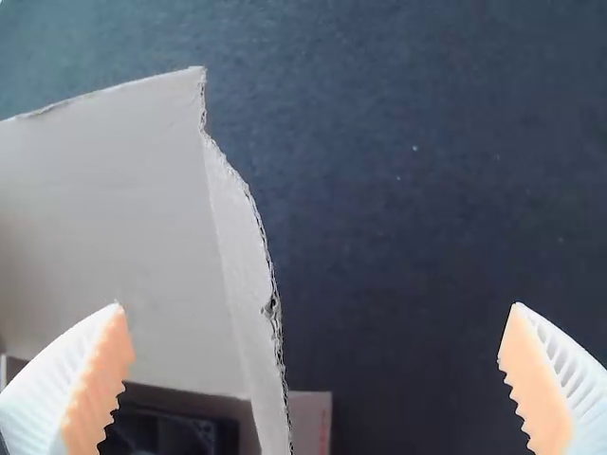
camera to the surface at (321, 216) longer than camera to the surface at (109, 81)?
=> no
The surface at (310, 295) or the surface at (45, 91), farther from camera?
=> The surface at (45, 91), I'd say.
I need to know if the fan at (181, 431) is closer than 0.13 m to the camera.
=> no
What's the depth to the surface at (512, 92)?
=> 0.289 m or so.
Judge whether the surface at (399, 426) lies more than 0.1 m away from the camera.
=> yes
